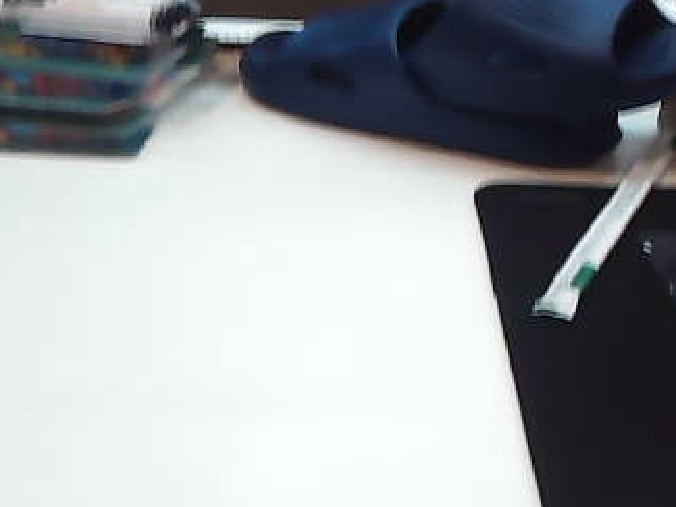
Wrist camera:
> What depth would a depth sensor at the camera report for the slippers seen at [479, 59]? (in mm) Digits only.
556
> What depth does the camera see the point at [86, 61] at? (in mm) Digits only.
596
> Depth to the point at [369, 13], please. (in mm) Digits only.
634
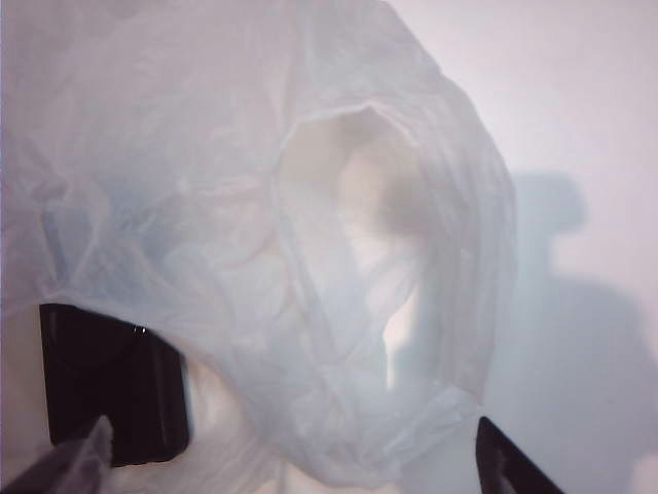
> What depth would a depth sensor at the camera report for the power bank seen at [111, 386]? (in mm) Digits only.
221
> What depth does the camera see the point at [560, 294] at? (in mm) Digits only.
195
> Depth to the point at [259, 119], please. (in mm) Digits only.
240
